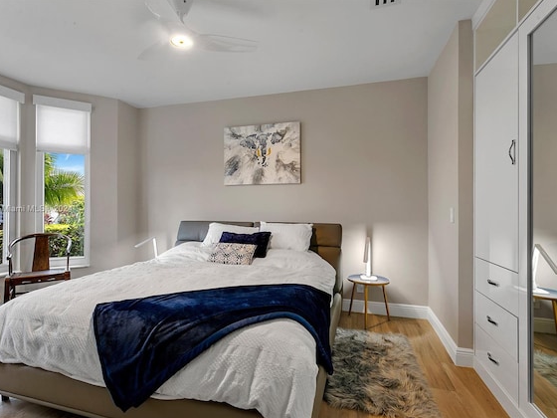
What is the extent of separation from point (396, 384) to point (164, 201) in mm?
3509

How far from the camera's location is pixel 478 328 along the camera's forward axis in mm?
2274

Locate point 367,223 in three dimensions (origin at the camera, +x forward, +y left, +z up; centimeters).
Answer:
(352, -104, -17)

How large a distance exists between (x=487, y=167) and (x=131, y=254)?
420 cm

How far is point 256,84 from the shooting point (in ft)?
11.4

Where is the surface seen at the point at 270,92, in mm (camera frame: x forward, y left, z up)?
(3732, 117, 1485)

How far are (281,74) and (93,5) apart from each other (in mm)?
1804

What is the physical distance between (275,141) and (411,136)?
158 cm

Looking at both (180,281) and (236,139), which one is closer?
(180,281)

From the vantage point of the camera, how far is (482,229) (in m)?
2.21

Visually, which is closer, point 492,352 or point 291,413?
point 291,413

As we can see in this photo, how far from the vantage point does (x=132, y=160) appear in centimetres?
416

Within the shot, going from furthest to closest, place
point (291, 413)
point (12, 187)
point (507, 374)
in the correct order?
point (12, 187)
point (507, 374)
point (291, 413)

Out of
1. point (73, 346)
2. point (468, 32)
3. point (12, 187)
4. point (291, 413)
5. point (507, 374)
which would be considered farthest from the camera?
point (12, 187)

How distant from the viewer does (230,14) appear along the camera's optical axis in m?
2.22

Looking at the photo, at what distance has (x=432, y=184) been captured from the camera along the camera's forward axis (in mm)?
3190

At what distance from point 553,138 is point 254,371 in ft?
6.01

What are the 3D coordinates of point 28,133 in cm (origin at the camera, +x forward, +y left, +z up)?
(344, 307, 92)

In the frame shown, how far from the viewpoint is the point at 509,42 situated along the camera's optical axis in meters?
1.89

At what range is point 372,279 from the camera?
3.20 meters

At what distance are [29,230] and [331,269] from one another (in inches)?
143

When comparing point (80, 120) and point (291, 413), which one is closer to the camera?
point (291, 413)

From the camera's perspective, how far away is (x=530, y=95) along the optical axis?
66.6 inches
